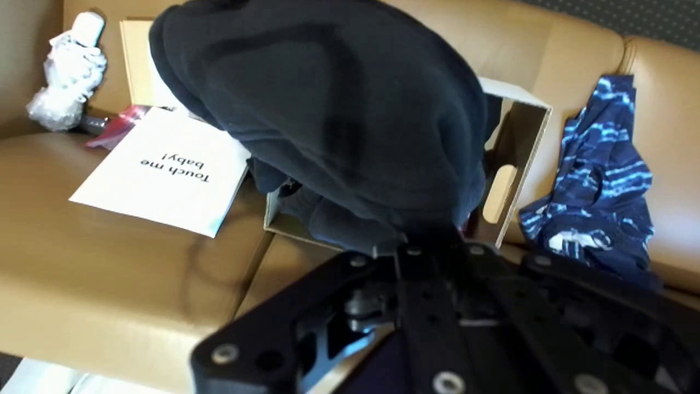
* **how much farther the point at <326, 355> is than the point at <260, 335>:** 2.1 centimetres
* **how much farther the point at <123, 246> is than the point at <485, 258>:** 50.4 centimetres
* **how much farther the point at <326, 364> is than the point at <449, 370>:** 3.9 centimetres
* **the point at <9, 233> z-depth:** 59.9 centimetres
* **distance between the point at <326, 355> and the point at <449, 370>:** 4.8 centimetres
* **Euclidean the point at <9, 233>–the point at <326, 364>:** 70.1 centimetres
* **real distance the point at <485, 258> to the point at <260, 335>:** 7.2 centimetres
